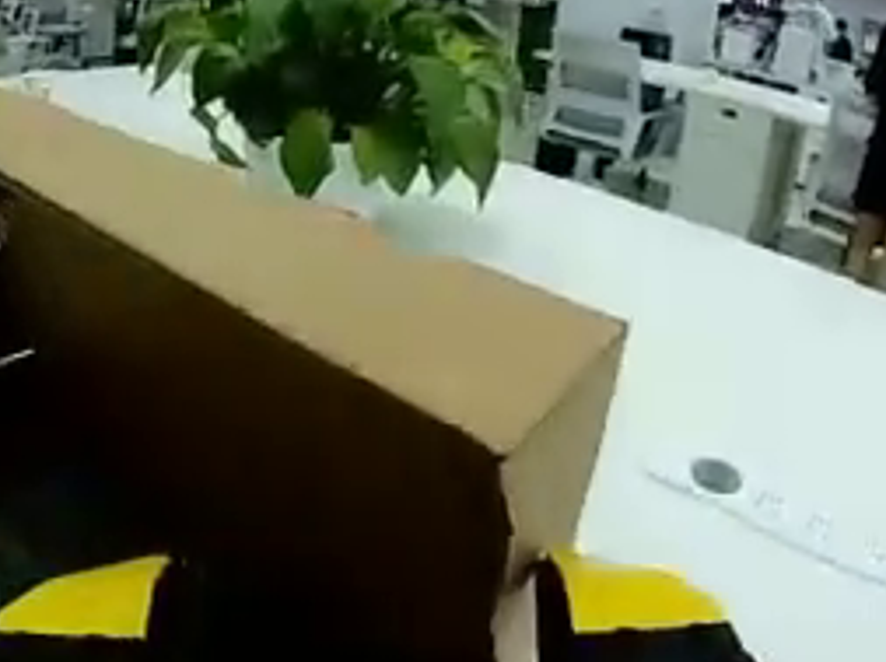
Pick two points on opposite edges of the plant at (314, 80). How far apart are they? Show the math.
Actual size ≈ 35.7 cm
Edge pixels: (140, 48), (501, 115)
Size in pixels = √((501 - 140)² + (115 - 48)²) = 367 px
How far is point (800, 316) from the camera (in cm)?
71.6
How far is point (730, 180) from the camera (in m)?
2.83
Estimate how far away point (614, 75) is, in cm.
317.8
